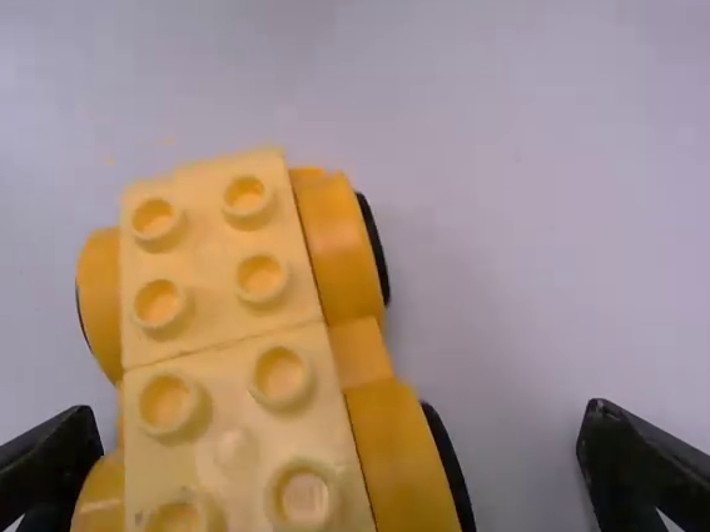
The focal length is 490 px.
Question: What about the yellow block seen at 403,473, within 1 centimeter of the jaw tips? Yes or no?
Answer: No

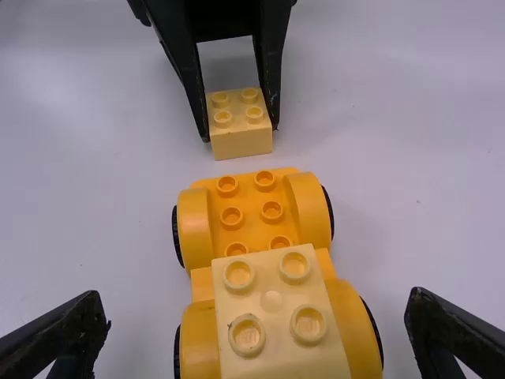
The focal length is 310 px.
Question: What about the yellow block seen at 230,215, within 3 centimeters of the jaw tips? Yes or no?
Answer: No

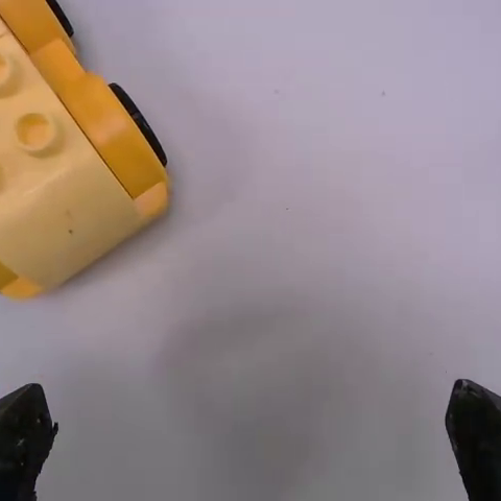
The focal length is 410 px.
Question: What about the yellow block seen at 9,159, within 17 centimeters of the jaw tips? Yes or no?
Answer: Yes

